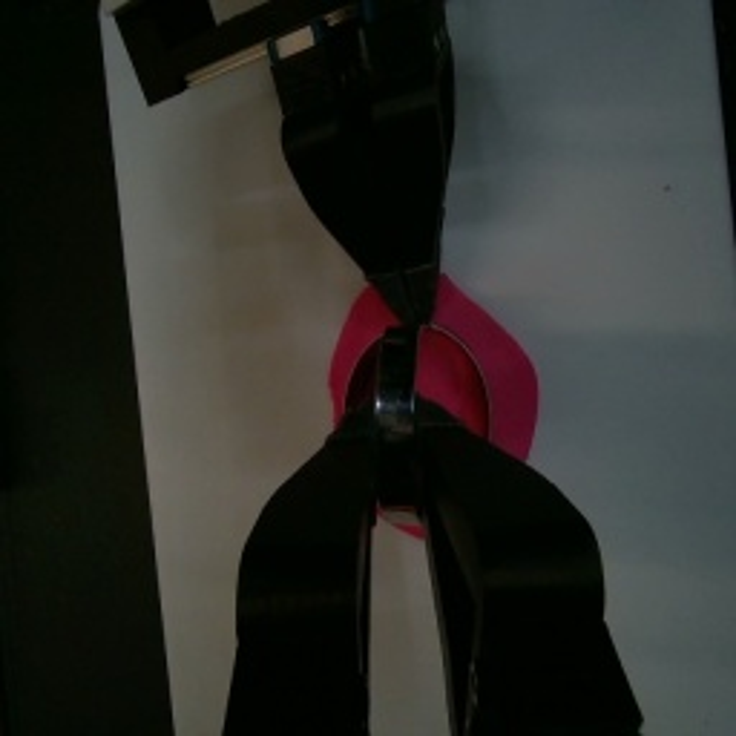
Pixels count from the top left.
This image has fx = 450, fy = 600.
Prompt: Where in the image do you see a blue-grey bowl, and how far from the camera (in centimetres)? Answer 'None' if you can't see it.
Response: None

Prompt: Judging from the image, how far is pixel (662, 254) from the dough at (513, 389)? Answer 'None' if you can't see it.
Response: 6.9 cm

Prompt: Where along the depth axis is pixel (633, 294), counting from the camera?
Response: 17.3 cm

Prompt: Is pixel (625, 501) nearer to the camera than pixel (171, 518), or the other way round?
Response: Pixel (625, 501)

